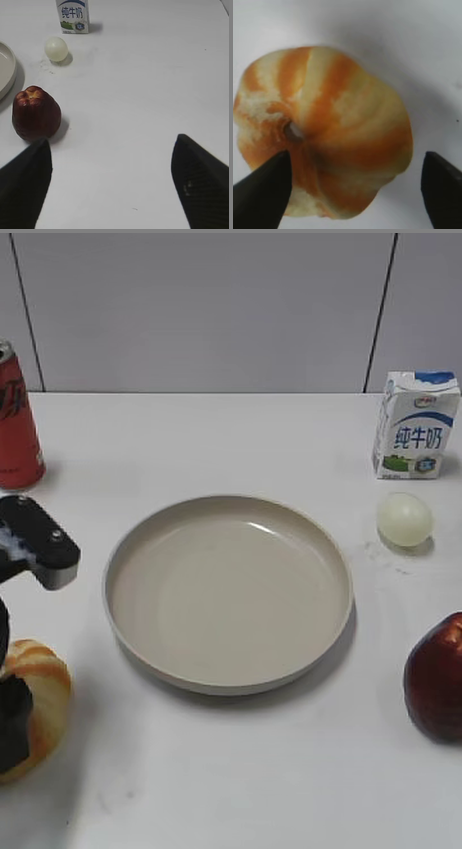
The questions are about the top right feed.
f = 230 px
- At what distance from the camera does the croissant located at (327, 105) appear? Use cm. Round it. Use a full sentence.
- The camera sees the croissant located at (327, 105) at a depth of 10 centimeters.
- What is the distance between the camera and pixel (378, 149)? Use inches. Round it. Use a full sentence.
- Measured from the camera, pixel (378, 149) is 4 inches away.
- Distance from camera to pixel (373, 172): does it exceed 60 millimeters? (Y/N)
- Y.
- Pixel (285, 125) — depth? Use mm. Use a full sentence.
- Pixel (285, 125) sits 118 millimeters from the camera.
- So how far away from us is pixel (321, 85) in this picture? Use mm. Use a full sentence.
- The camera sees pixel (321, 85) at a depth of 104 millimeters.
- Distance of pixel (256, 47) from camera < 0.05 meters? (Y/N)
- N.
